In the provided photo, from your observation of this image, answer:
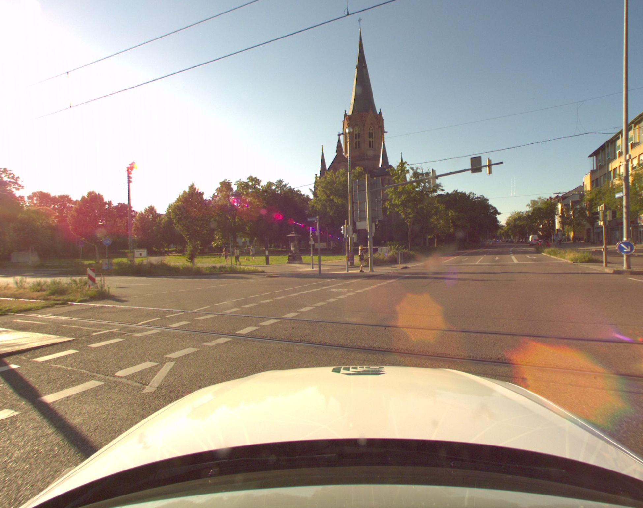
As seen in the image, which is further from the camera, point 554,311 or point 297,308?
point 297,308

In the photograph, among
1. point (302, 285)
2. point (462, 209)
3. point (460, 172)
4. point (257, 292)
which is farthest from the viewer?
point (462, 209)

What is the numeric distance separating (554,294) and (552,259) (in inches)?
746

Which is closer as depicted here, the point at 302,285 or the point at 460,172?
the point at 302,285

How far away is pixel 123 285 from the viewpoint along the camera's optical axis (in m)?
17.5

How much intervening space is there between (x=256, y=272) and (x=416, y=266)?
12481mm

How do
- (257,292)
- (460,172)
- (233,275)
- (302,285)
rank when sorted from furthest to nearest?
(233,275), (460,172), (302,285), (257,292)

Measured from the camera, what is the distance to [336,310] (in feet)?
25.7

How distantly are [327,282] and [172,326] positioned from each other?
876 centimetres

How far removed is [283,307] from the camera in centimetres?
862

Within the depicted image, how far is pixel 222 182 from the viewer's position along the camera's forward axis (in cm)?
7066

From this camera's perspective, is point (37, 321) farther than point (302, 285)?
No

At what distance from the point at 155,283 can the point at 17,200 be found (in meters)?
72.6

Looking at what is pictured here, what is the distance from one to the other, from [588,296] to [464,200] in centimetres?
6502

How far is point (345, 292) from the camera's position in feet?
36.3

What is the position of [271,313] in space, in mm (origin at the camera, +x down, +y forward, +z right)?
(1417, 7999, -1185)

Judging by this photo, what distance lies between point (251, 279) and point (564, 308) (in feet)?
50.3

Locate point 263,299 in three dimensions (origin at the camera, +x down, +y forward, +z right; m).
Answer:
(1.38, 10.12, -1.73)

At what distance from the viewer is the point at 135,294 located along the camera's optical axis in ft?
41.3

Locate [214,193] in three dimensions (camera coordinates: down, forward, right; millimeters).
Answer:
(-14092, 77197, -24558)

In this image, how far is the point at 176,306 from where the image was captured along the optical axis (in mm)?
9660

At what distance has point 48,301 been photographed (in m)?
11.6

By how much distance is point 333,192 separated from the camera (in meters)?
54.6
